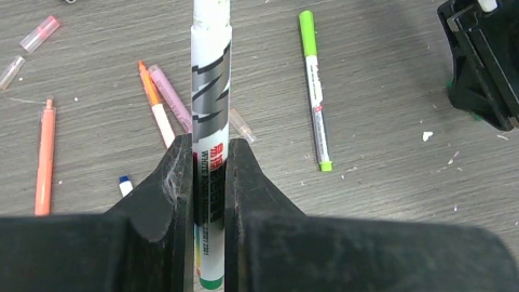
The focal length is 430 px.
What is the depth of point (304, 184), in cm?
35.2
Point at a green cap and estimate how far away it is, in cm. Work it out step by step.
Pixel: (308, 26)
Opposite edges: (305, 11), (311, 55)
Apparent span = √((311 - 305)² + (55 - 11)²) = 44 px
Actual span ≈ 4.1 cm
Depth = focal length · actual span / apparent span = 430 · 4.1 / 44 = 40.1 cm
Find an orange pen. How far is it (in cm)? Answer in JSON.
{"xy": [43, 188], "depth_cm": 34.6}
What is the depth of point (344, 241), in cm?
3.4
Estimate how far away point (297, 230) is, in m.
0.035
